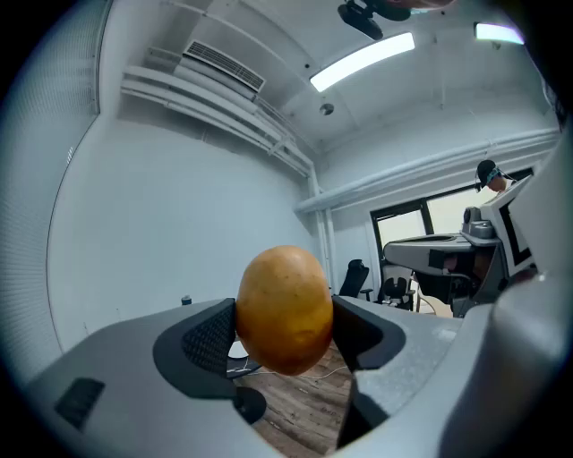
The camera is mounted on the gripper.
> Determine the distance from pixel column 235, row 170 to the potato at pixel column 283, row 308. Report lengths in centimeters. Just the number.
188.7
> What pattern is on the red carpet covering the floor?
The floor is not red carpet; it is brown and wood-look.
> What's the z-distance of the potato at pixel column 283, row 308 from the camera (centimeters)? Just the number.
6.3
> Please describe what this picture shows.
A wide-angle view shows a rounded, yellowish-brown object held between the dark pads of a gripper in a white-walled room with ceiling lights, office chairs, and a person wearing a dark cap near a window.
> What's the distance to pixel column 285, row 297 from the camera position (centimeters)? Just the number.
6.4
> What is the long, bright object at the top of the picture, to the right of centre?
A ceiling light.
